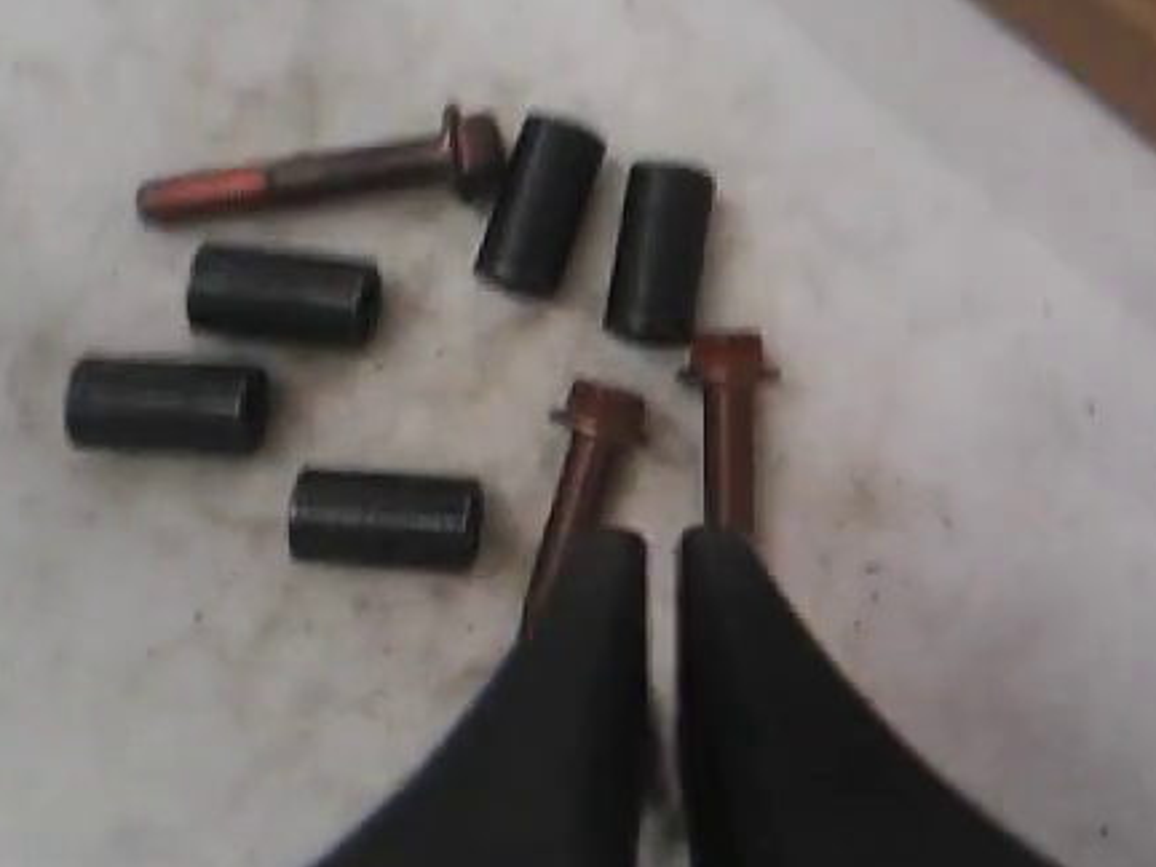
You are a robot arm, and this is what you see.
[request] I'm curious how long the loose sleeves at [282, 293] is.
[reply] Approx. 3.6 cm
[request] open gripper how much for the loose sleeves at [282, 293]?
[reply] Approx. 1.8 cm
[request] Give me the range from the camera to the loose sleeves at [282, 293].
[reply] Approx. 25.3 cm
